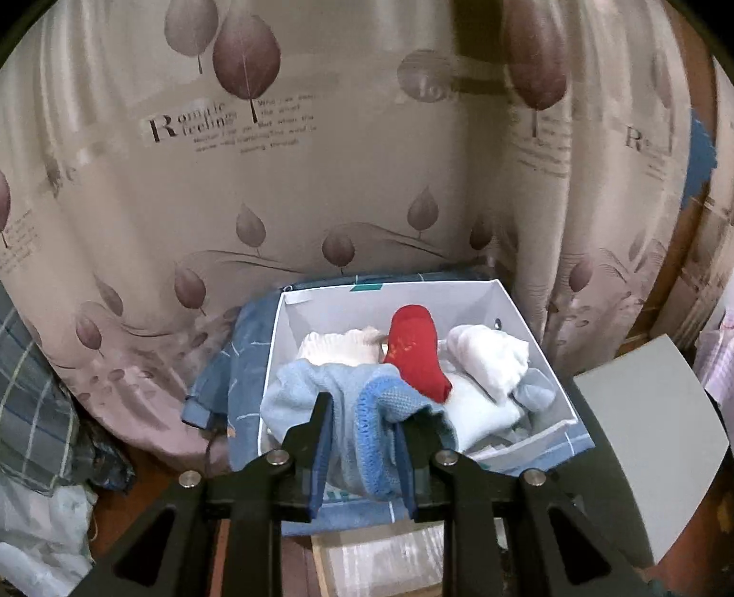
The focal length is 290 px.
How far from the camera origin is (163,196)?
357mm

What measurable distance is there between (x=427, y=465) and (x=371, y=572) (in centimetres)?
47.8

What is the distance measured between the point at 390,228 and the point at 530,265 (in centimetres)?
24.2

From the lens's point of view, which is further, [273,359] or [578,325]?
[578,325]

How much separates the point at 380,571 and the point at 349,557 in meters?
0.06

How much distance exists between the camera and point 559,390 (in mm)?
238

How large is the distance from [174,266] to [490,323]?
519 millimetres

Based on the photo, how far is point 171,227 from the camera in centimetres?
39.0

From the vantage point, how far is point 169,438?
0.51 meters

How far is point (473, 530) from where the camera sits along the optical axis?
0.05 metres

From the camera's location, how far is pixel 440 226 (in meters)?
0.51

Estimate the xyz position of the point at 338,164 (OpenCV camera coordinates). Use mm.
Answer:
(-41, -200, 403)

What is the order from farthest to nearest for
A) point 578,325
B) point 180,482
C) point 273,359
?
point 578,325, point 273,359, point 180,482

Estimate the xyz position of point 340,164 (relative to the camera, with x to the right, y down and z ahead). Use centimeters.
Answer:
(-3.8, -20.0, 40.3)

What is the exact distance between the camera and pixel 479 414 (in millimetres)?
250

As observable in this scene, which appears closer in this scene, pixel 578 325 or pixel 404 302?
pixel 404 302

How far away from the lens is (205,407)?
0.48m

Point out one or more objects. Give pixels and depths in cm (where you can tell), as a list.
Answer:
- bunched light-blue garment (352, 403)
- wooden drawer (380, 570): 33.0 cm
- blue checked cloth (244, 374): 39.0 cm
- leaf-print curtain (185, 193): 37.2 cm
- open white box (519, 325): 32.3 cm
